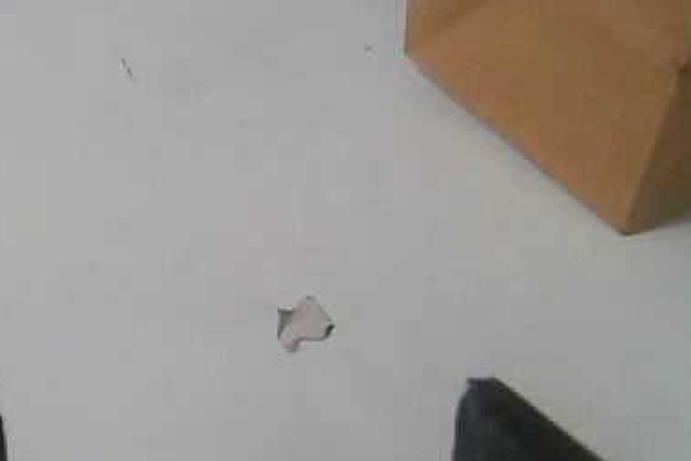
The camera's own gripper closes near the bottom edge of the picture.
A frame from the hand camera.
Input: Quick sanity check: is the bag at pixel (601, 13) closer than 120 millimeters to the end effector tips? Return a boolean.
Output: false
